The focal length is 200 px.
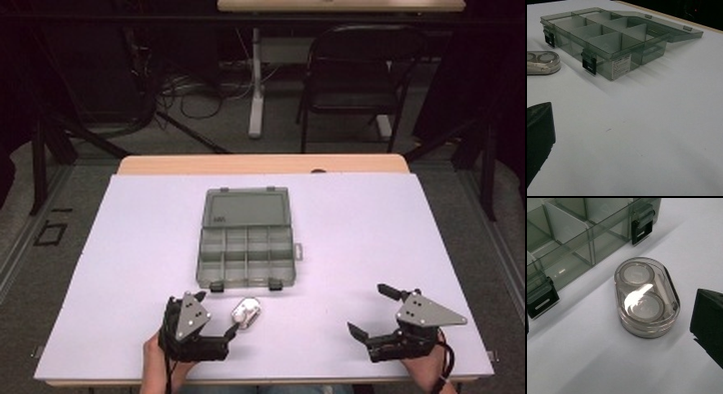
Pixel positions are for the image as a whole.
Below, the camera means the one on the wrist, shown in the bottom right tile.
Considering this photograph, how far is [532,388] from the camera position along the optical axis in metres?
0.11

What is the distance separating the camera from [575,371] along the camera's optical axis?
4.67 inches

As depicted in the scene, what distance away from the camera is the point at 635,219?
6.98 inches

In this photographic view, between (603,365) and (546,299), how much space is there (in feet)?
0.21

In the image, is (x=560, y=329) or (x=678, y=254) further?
(x=678, y=254)

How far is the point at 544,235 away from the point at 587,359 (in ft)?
0.44

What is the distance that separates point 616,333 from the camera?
137 millimetres

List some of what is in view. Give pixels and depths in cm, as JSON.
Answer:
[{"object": "box", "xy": [535, 239], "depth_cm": 18.4}, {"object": "case", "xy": [647, 297], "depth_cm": 13.8}]

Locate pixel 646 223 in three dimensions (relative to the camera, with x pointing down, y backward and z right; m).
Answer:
(-0.068, -0.187, 0.019)

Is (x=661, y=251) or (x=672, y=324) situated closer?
(x=672, y=324)

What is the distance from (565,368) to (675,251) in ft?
0.46

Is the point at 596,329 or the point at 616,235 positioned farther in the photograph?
the point at 616,235

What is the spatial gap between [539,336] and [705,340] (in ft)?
0.34

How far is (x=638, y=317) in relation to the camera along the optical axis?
128 mm

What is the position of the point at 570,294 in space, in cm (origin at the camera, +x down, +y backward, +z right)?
(-0.1, -15.7, -4.4)

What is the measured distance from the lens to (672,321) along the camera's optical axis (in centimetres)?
13.1

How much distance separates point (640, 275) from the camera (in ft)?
0.49

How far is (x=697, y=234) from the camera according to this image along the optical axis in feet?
0.69
